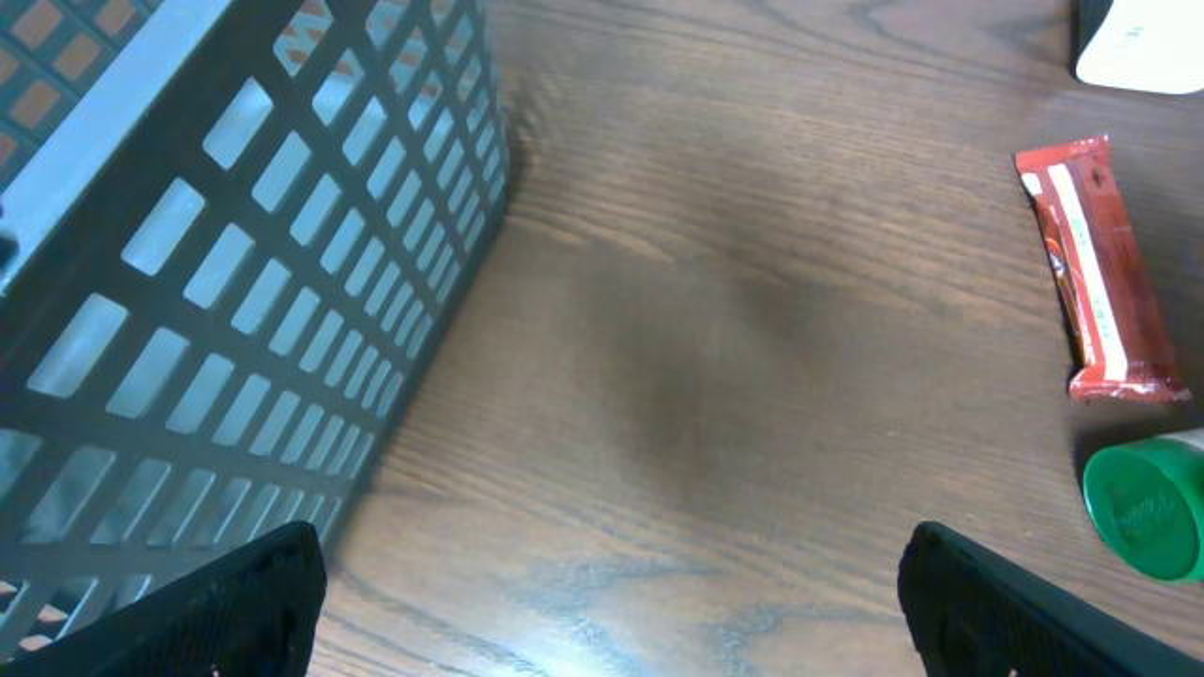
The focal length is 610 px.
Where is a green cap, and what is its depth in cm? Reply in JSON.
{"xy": [1142, 478], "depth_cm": 29.1}
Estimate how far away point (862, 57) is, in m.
0.46
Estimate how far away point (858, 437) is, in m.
0.36
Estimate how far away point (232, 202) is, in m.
0.18
